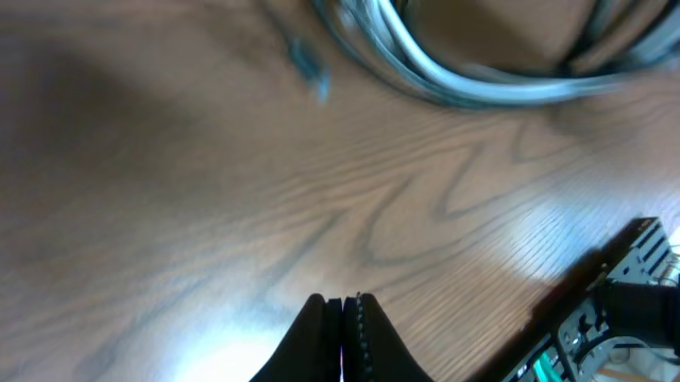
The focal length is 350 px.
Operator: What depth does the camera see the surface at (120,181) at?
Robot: 22.3 cm.
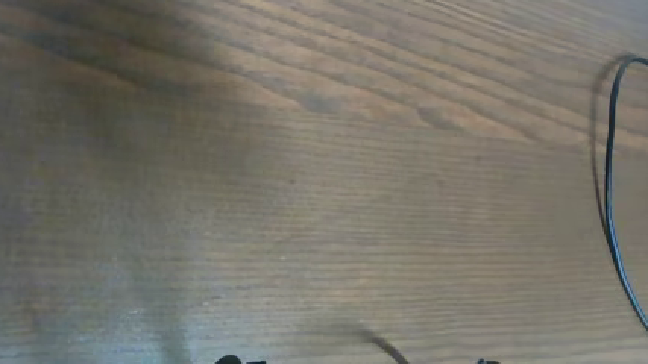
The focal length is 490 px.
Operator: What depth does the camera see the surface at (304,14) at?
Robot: 29.4 cm.
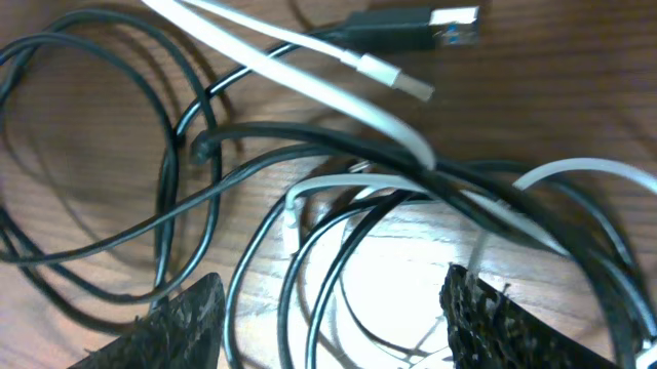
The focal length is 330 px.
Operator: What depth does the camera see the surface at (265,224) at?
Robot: 14.4 cm.
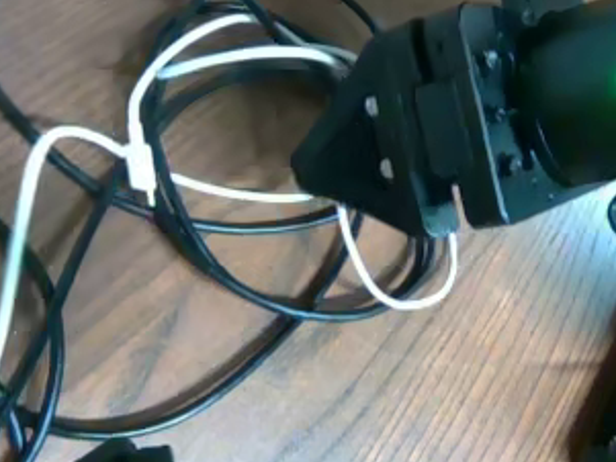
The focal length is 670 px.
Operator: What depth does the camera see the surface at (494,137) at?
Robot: 18.6 cm.
